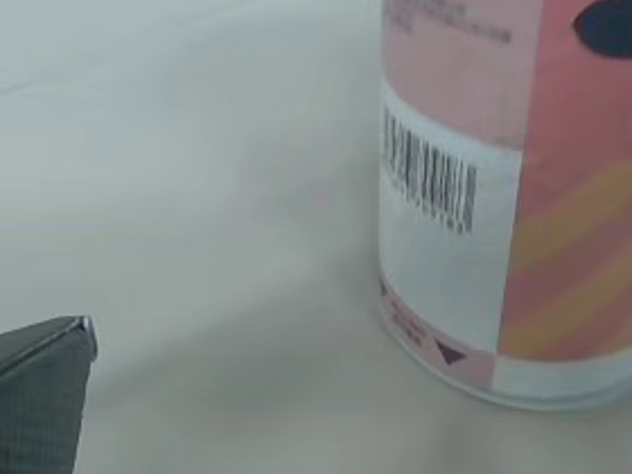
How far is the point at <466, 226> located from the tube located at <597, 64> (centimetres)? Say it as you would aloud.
three centimetres
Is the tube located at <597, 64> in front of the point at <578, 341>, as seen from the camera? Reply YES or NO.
YES
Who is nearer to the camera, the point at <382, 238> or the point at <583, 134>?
the point at <583, 134>
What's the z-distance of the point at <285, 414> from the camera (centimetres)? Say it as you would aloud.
seventeen centimetres
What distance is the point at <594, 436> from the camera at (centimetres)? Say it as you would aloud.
sixteen centimetres
